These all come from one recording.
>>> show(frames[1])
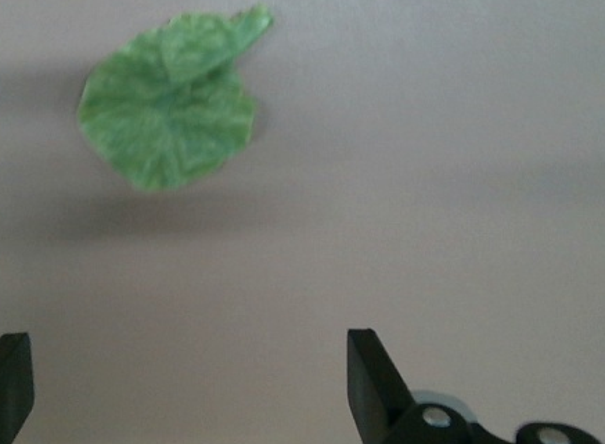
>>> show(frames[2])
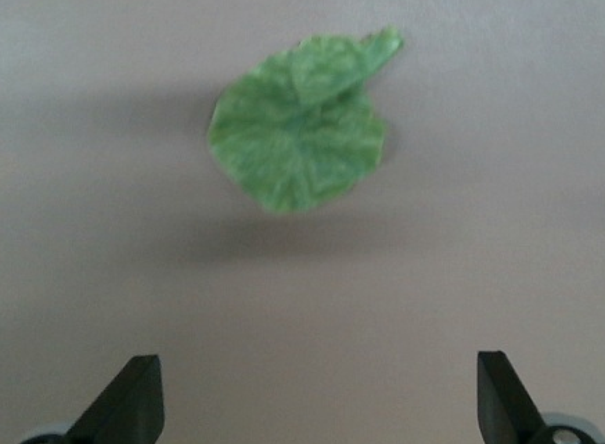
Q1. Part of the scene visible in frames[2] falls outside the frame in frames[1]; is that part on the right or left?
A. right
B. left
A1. B. left

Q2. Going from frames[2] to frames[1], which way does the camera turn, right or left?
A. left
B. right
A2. B. right

